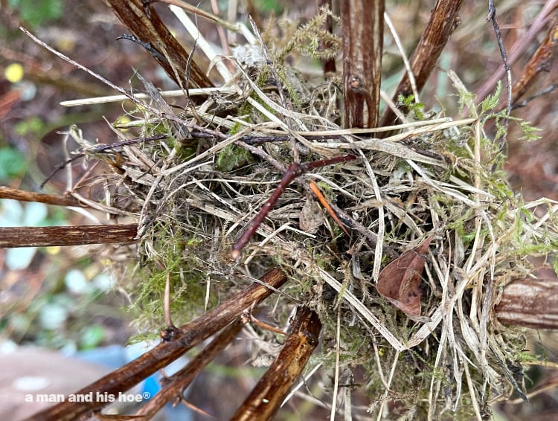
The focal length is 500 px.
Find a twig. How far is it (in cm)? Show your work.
Pixel: (278, 192)
Endpoints: (231, 253), (351, 155)
Span in the image = sqrt((351 - 231)**2 + (253 - 155)**2) = 155 px
True span ~ 4.1 cm
Distance from the camera = focal length * true span / span in the image = 500 * 4.1 / 155 = 13.2 cm
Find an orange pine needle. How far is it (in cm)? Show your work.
Pixel: (326, 206)
Endpoints: (309, 182), (348, 236)
Span in the image = sqrt((348 - 309)**2 + (236 - 182)**2) = 67 px
True span ~ 1.9 cm
Distance from the camera = focal length * true span / span in the image = 500 * 1.9 / 67 = 14.2 cm
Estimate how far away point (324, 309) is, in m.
0.162
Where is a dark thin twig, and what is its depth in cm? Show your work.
Pixel: (100, 151)
Endpoints: (41, 184), (166, 135)
Span in the image = sqrt((166 - 41)**2 + (184 - 135)**2) = 134 px
True span ~ 4.3 cm
Distance from the camera = focal length * true span / span in the image = 500 * 4.3 / 134 = 16.0 cm
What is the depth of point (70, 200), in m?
0.179
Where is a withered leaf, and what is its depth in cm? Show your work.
Pixel: (405, 280)
Endpoints: (396, 306), (428, 237)
Span in the image = sqrt((428 - 396)**2 + (306 - 237)**2) = 76 px
True span ~ 2.4 cm
Distance from the camera = focal length * true span / span in the image = 500 * 2.4 / 76 = 15.8 cm
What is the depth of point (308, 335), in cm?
16.1
